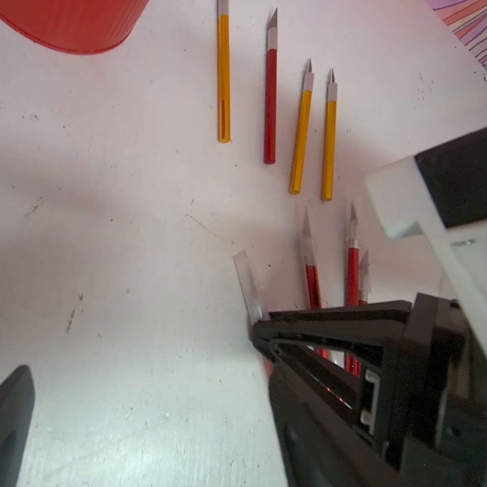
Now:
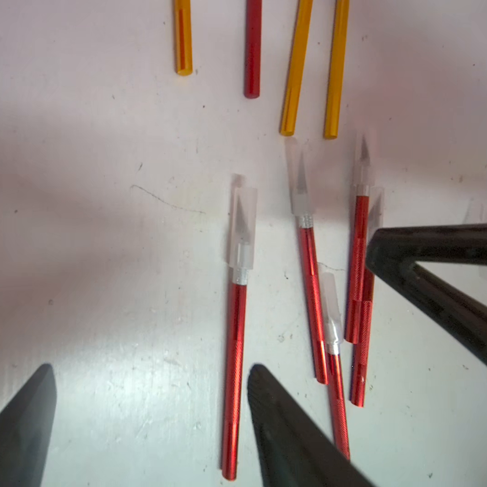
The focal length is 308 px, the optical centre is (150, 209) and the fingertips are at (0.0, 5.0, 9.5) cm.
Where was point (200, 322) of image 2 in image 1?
[230, 329]
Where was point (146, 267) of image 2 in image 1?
[193, 276]
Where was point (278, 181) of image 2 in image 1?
[288, 226]
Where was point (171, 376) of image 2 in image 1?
[208, 371]
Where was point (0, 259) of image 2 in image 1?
[98, 253]
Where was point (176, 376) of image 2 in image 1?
[211, 371]
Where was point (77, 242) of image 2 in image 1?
[147, 250]
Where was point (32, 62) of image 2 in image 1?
[129, 124]
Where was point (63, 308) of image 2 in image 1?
[135, 297]
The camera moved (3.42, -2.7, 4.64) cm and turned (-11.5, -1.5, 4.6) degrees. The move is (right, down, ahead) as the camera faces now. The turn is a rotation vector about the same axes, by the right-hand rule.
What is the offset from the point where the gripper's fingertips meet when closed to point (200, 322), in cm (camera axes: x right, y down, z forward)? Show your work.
Same point in image 1: (230, 329)
Lens distortion: small
Without the rotation = (230, 329) rotated by (11.5, 1.5, -4.6) degrees = (241, 256)
Parallax in y = 256 - 322 = -66 px
Pixels from centre = 256 - 209 = 47 px
Depth = (focal length * move down - pixels from centre * move ahead) / parallax = (308 * (-2.7) - 47 * 4.64) / (-66) = (-831.6 - 218.08) / (-66) = -1049.68 / (-66) = 15.9 cm
Right of the camera ≈ 2.6 cm
Down from the camera ≈ 5.5 cm
Offset = (right, down, depth) - fingertips = (2.6, 5.5, 15.9) - (0.0, 5.0, 9.5) = (2.6, 0.5, 6.4) cm
If I closed now, would that point be between the fingertips? no
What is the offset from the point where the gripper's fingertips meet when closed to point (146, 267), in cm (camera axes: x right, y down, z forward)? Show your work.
Same point in image 1: (193, 276)
Lens distortion: small
Without the rotation = (193, 276) rotated by (11.5, 1.5, -4.6) degrees = (203, 209)
Parallax in y = 209 - 267 = -58 px
Pixels from centre = 209 - 209 = 0 px
Depth = (focal length * move down - pixels from centre * move ahead) / parallax = (308 * (-2.7) - 0 * 4.64) / (-58) = (-831.6 - 0) / (-58) = -831.6 / (-58) = 14.3 cm
Right of the camera ≈ -0.2 cm
Down from the camera ≈ 2.5 cm
Offset = (right, down, depth) - fingertips = (-0.2, 2.5, 14.3) - (0.0, 5.0, 9.5) = (-0.2, -2.5, 4.8) cm
If I closed now, would that point be between the fingertips? no
